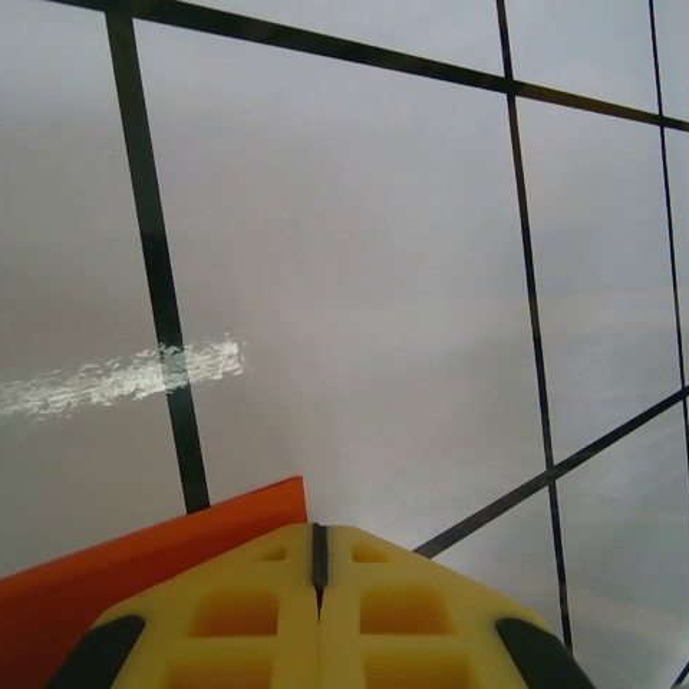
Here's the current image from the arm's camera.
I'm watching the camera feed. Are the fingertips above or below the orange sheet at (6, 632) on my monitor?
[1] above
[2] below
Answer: [1]
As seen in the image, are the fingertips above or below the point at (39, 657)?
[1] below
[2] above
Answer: [2]
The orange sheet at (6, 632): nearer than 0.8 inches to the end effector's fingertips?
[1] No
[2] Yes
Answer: [1]
